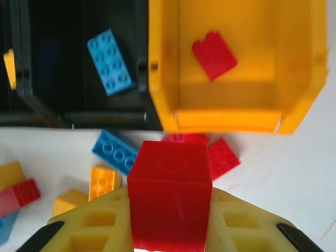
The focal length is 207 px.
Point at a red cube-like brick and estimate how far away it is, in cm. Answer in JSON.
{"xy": [169, 179], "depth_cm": 7.4}
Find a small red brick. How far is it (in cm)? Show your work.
Position in the image: (213, 55)
Opposite edges: (203, 39), (225, 72)
Apparent size = √((225 − 203)² + (72 − 39)²) = 40 px
Real size ≈ 4.0 cm
Depth = focal length × real size ÷ apparent size = 207 × 4.0 ÷ 40 = 20.7 cm
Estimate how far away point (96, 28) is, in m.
0.248
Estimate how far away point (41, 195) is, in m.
0.292
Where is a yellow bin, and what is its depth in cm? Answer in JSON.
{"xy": [294, 78], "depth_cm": 16.5}
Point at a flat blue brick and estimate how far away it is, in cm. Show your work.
Position in the image: (111, 62)
Opposite edges: (97, 36), (122, 91)
Apparent size = √((122 − 97)² + (91 − 36)²) = 60 px
Real size ≈ 6.7 cm
Depth = focal length × real size ÷ apparent size = 207 × 6.7 ÷ 60 = 23.1 cm
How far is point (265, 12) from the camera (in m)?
0.207
